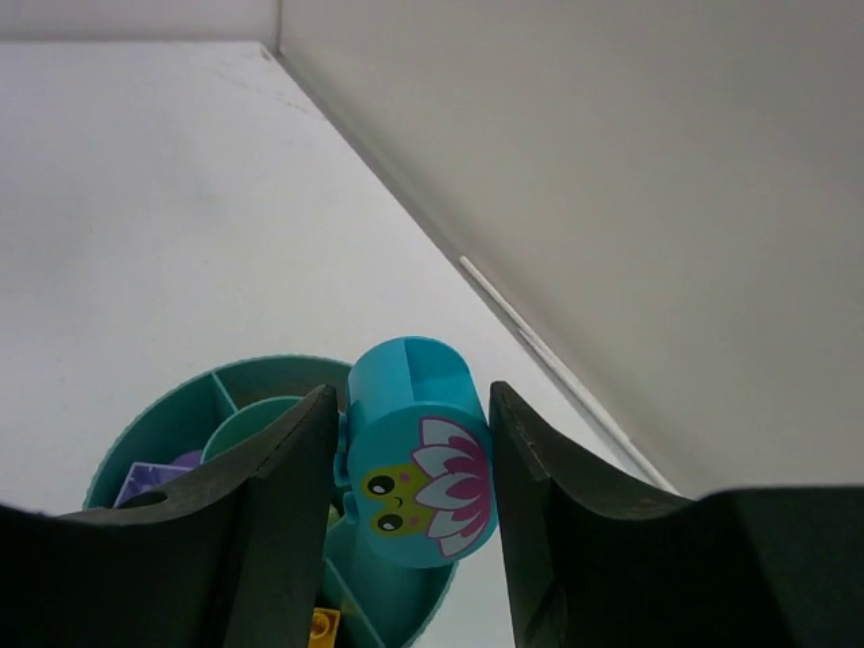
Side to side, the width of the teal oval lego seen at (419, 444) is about 0.037 meters.
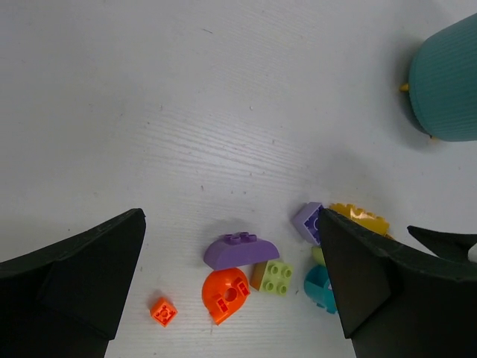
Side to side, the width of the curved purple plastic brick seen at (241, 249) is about 0.027 meters.
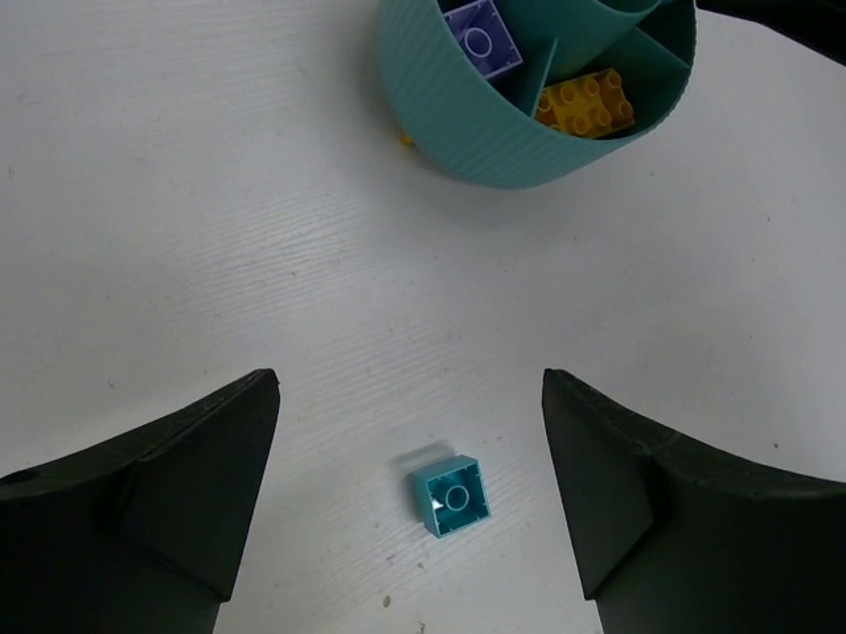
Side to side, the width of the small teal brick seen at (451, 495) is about 0.036 meters.
